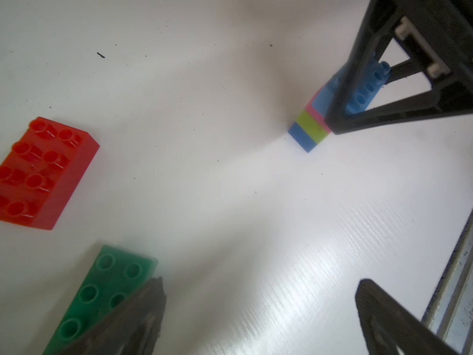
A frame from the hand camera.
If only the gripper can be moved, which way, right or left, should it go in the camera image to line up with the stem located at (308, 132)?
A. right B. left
A
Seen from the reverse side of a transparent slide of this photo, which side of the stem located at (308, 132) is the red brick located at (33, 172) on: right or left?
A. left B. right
B
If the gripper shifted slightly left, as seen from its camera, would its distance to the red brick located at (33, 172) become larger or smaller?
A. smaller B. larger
A
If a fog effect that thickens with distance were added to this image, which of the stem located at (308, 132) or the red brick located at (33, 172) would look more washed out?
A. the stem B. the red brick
A
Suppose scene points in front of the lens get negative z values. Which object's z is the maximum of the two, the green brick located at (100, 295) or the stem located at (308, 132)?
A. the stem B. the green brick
B
